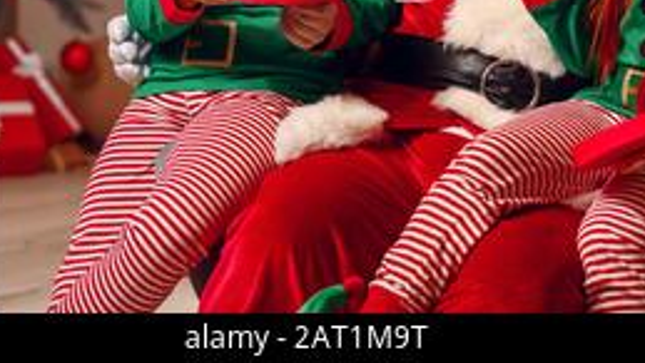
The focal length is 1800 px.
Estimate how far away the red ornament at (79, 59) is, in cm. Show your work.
Endpoints: (76, 38), (76, 75)
True span ≈ 10.4 cm
Apparent span = 75 - 38 = 37 px
Distance = focal length · true span / apparent span = 1800 · 10.4 / 37 = 505.9 cm
